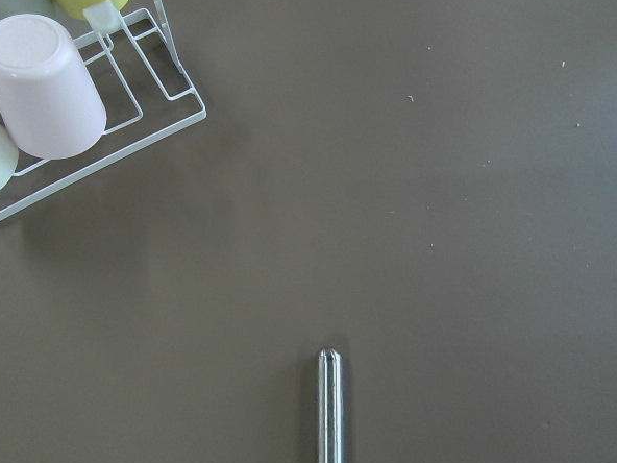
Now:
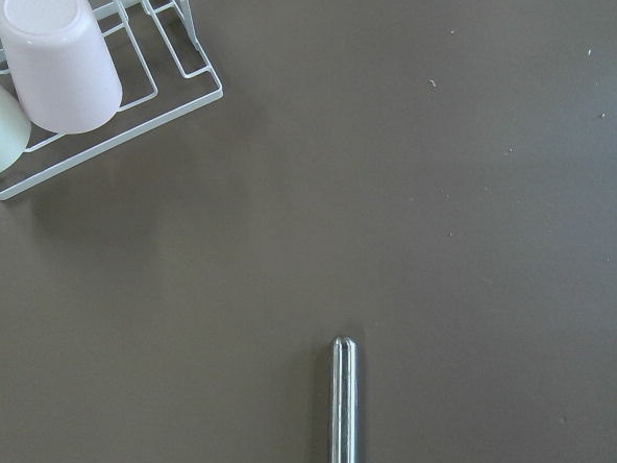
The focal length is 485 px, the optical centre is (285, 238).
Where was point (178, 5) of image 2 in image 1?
[161, 30]
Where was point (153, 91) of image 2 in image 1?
[138, 114]
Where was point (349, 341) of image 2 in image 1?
[334, 353]
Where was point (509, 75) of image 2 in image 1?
[484, 88]
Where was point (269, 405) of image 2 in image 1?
[257, 417]
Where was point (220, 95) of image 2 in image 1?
[204, 115]
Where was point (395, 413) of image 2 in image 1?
[381, 422]
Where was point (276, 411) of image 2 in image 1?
[264, 423]
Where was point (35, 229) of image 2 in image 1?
[26, 251]
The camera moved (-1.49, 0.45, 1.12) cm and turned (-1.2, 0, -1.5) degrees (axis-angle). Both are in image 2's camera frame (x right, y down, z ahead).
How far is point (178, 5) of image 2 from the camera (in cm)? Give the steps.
In image 1: (161, 30)
Lens distortion: small
With the camera's turn undone = (161, 30) rotated by (1.2, 0, 1.5) degrees = (166, 15)
Parallax in x = 166 - 178 = -12 px
Pixels from centre = 166 - 285 = -119 px
Depth = (focal length * move right - pixels from centre * move ahead) / parallax = (485 * (-1.49) - (-119) * 1.12) / (-12) = (-722.65 - (-133.28)) / (-12) = -589.37 / (-12) = 49.1 cm
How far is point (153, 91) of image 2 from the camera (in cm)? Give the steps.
In image 1: (138, 114)
Lens distortion: small
With the camera's turn undone = (138, 114) rotated by (1.2, 0, 1.5) degrees = (141, 99)
Parallax in x = 141 - 153 = -12 px
Pixels from centre = 141 - 285 = -144 px
Depth = (focal length * move right - pixels from centre * move ahead) / parallax = (485 * (-1.49) - (-144) * 1.12) / (-12) = (-722.65 - (-161.28)) / (-12) = -561.37 / (-12) = 46.8 cm
